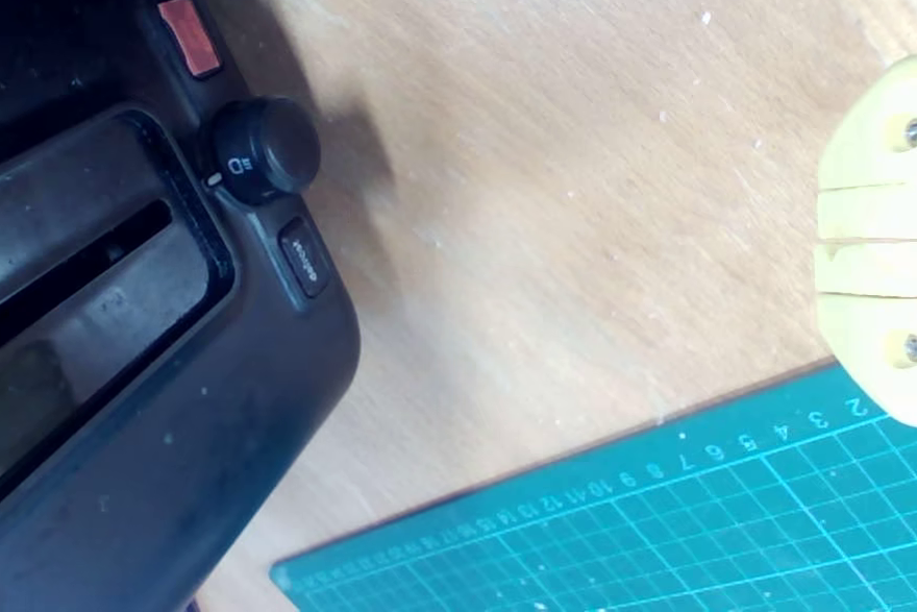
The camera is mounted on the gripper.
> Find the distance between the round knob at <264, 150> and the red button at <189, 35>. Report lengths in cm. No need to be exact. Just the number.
5
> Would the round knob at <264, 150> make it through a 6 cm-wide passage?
Yes
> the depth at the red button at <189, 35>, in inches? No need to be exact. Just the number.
10
